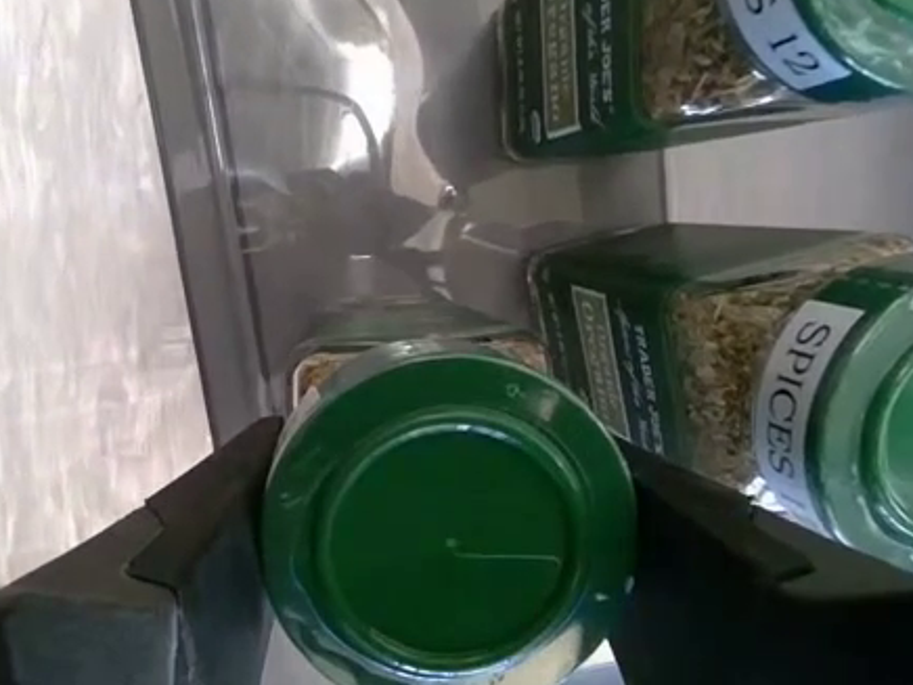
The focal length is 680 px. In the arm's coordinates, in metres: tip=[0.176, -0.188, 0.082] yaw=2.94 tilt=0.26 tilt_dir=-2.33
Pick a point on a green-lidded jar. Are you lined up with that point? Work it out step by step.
Green-lidded jar: pixel (449, 528)
Going straight down, the gripper lands at: (428, 448)
Offset right in the image ~ -0.005 m (measured parallel to the ground, though from here the point appears right of the landing spot)
Offset up in the image ~ 0.001 m
Image right, in the arm's axes = (cos(yaw), sin(yaw)) = (cos(2.94), sin(2.94)) = (-0.980, 0.200)
Image up, in the arm's axes = (-sin(yaw), cos(yaw)) = (-0.200, -0.980)
Move = offset right * image right + offset up * image up = -0.005 * (-0.980, 0.200) + 0.001 * (-0.200, -0.980) = (0.005, -0.002) m
Target = tip + move = (0.176, -0.188) + (0.005, -0.002) = (0.181, -0.190) m
Length of the move = sqrt(0.005**2 + (-0.002)**2) = 0.005 m
Lined up (within 0.02 m)? 0.005 < 0.02, so yes
